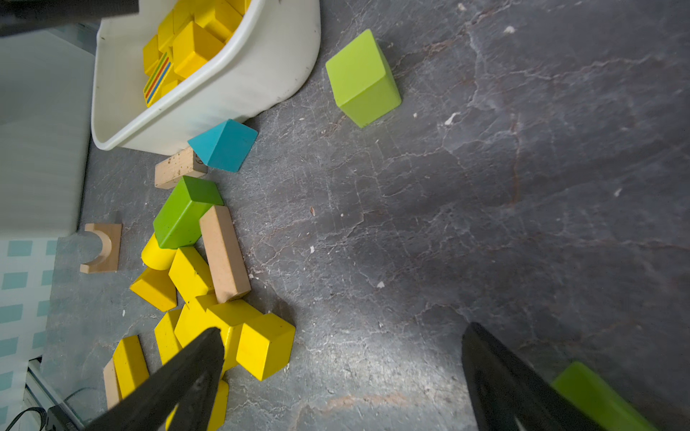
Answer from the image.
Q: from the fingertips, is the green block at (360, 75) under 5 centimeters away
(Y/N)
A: N.
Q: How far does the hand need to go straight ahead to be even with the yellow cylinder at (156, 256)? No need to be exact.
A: 5 inches.
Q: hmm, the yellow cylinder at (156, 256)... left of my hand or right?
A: Left.
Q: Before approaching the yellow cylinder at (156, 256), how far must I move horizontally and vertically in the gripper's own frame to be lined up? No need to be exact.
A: Left: 7 inches, down: 2 inches.
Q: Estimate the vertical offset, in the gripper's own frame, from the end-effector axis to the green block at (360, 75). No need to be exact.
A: Up: 4 inches.
